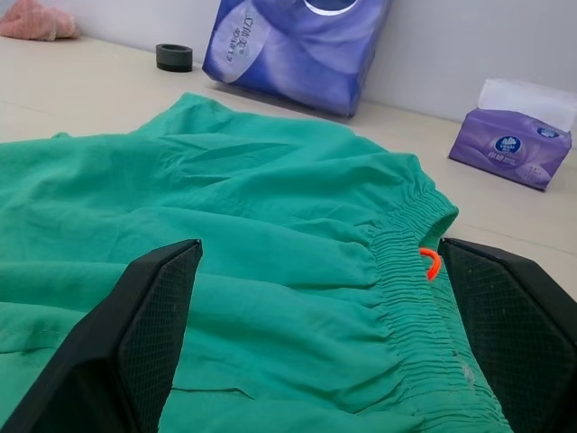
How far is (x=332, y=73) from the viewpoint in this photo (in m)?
0.493

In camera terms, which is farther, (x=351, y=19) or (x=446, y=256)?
(x=351, y=19)

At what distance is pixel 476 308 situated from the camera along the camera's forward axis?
0.085 metres

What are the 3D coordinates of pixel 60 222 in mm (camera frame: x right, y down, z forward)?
(-134, 4, 210)

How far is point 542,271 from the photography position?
0.075 m

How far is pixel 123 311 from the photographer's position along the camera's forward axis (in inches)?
2.51

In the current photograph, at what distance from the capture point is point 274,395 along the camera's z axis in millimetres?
151

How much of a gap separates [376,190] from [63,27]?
0.698 m

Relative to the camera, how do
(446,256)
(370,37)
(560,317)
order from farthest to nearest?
(370,37) → (446,256) → (560,317)

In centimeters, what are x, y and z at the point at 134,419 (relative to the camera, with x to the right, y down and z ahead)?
(-2.7, 3.6, 6.1)

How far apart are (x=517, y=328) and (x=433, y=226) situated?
22.2cm

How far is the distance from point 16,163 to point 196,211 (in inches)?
5.06

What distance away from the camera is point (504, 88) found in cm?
47.5

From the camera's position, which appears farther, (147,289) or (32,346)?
(32,346)

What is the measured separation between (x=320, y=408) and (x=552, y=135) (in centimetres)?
44.7

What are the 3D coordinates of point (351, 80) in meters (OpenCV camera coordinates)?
(0.089, -0.186, 0.490)

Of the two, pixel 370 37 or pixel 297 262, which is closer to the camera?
pixel 297 262

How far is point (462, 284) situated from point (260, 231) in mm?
153

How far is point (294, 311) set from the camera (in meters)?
0.173

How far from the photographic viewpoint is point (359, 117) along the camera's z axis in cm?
55.1

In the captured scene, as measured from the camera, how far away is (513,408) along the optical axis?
0.228 feet

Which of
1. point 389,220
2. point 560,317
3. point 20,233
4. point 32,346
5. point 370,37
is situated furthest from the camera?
point 370,37

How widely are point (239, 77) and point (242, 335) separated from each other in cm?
45.1
